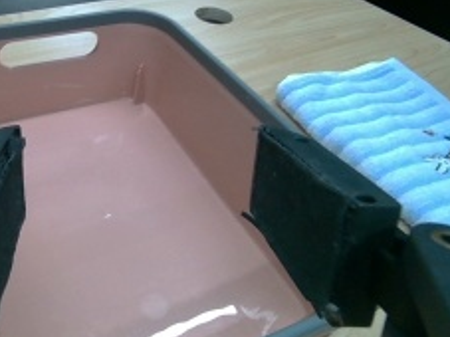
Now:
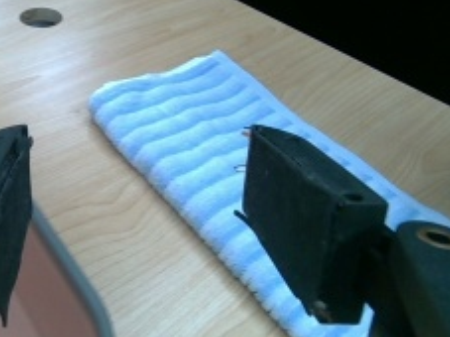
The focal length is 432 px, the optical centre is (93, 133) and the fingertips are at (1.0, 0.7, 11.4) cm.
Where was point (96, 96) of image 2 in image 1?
[285, 83]
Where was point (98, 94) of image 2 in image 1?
[287, 82]
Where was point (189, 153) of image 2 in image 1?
[377, 140]
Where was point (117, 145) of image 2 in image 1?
[307, 126]
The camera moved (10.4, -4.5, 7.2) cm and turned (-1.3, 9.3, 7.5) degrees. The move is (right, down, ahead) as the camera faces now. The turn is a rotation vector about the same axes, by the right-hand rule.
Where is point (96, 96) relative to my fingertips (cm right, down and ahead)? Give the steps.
Match in image 1: (285, 83)
Lens distortion: small
Corrected for the turn = (285, 83) rotated by (1.3, -9.3, -7.5) degrees = (199, 57)
Disparity in x = 199 - 96 = 103 px
Pixels from centre = 199 - 93 = 106 px
Depth = (focal length * move right - pixels from centre * move ahead) / disparity = (432 * 10.4 - 106 * 7.2) / 103 = (4492.8 - 763.2) / 103 = 3729.6 / 103 = 36.2 cm
Right of the camera = (x - centre x) * depth / focal length = (96 - 93) * 36.2 / 432 = 0.3 cm
Down from the camera = (y - centre y) * depth / focal length = (96 - 133) * 36.2 / 432 = -3.1 cm
Offset = (right, down, depth) - fingertips = (0.3, -3.1, 36.2) - (1.0, 0.7, 11.4) = (-0.7, -3.8, 24.8) cm
Would the fingertips close on that exact spot? no
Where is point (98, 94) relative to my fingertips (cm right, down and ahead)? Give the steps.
Match in image 1: (287, 82)
Lens distortion: small
Corrected for the turn = (287, 82) rotated by (1.3, -9.3, -7.5) degrees = (200, 56)
Disparity in x = 200 - 98 = 102 px
Pixels from centre = 200 - 93 = 107 px
Depth = (focal length * move right - pixels from centre * move ahead) / disparity = (432 * 10.4 - 107 * 7.2) / 102 = (4492.8 - 770.4) / 102 = 3722.4 / 102 = 36.5 cm
Right of the camera = (x - centre x) * depth / focal length = (98 - 93) * 36.5 / 432 = 0.4 cm
Down from the camera = (y - centre y) * depth / focal length = (94 - 133) * 36.5 / 432 = -3.3 cm
Offset = (right, down, depth) - fingertips = (0.4, -3.3, 36.5) - (1.0, 0.7, 11.4) = (-0.6, -4.0, 25.1) cm
Would the fingertips close on that exact spot? no
